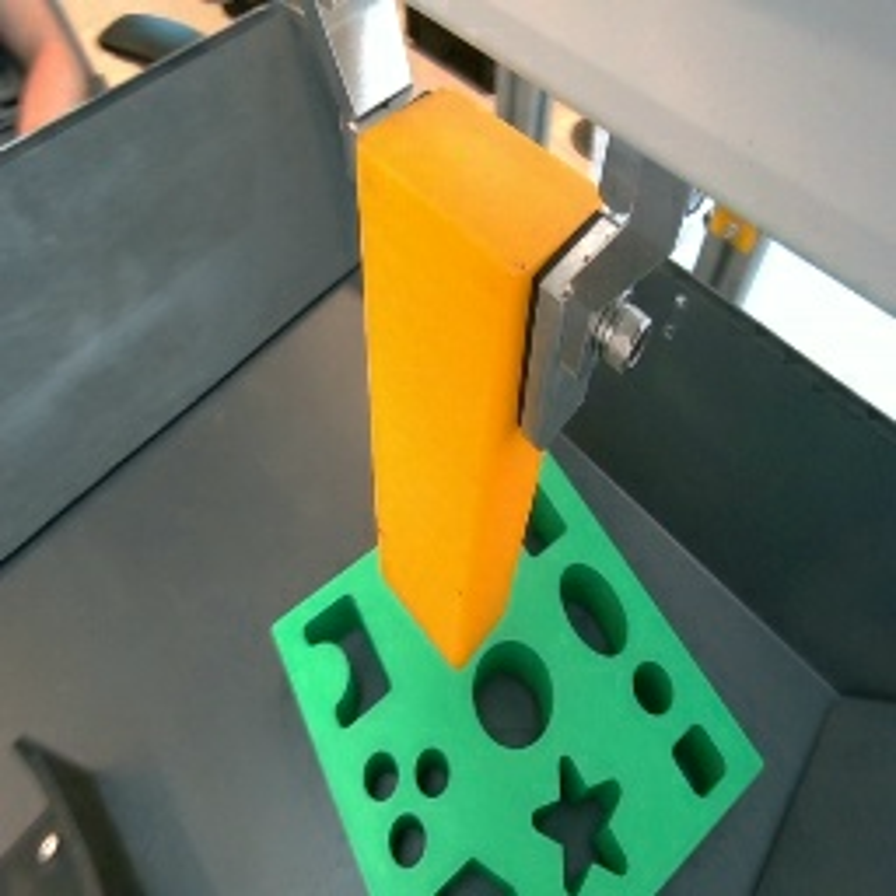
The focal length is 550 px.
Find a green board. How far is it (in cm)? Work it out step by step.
Pixel: (582, 747)
Edge pixels: (347, 832), (664, 621)
Span in pixels = sqrt((664 - 347)**2 + (832 - 621)**2) = 381 px
True span ~ 23.2 cm
Depth = focal length * true span / span in pixels = 550 * 23.2 / 381 = 33.5 cm
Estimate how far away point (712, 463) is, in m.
0.416
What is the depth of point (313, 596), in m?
0.390
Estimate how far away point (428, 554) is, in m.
0.198
